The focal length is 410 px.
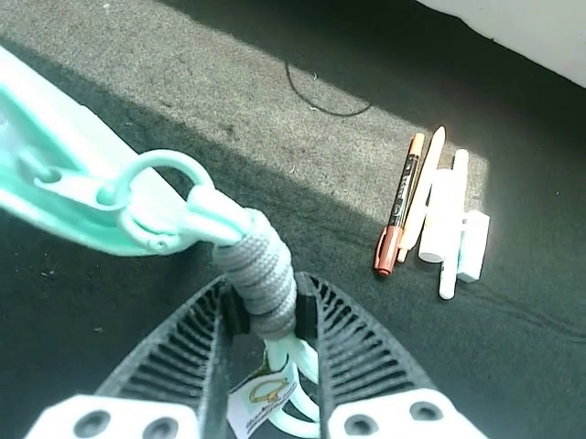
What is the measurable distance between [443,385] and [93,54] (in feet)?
1.232

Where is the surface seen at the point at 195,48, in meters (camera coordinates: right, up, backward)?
(-0.095, 0.149, -0.358)

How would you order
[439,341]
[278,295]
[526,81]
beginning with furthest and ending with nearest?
[526,81], [439,341], [278,295]

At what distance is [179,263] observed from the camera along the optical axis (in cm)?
29.4

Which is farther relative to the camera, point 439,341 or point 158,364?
point 439,341

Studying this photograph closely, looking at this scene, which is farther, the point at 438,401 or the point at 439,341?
the point at 439,341

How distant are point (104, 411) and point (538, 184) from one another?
0.416m

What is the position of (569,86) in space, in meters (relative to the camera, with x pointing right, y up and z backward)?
(0.290, 0.146, -0.452)

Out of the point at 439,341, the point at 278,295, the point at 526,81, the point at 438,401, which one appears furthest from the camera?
the point at 526,81

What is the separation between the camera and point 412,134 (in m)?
0.379

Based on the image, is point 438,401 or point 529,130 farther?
point 529,130

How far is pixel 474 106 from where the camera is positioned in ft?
1.342

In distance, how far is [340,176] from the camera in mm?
347

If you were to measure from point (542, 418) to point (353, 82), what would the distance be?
31.8cm

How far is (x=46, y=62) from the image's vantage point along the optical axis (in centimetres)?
32.2

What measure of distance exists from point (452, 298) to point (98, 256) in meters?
0.268

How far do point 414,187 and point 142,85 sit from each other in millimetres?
241

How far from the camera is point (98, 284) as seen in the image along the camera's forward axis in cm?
27.7

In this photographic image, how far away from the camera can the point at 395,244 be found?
33.1 cm

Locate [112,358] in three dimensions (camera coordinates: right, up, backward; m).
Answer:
(-0.123, -0.088, -0.264)

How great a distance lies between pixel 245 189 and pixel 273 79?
0.111 m

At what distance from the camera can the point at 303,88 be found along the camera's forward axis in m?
0.369

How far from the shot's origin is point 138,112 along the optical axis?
32.6cm
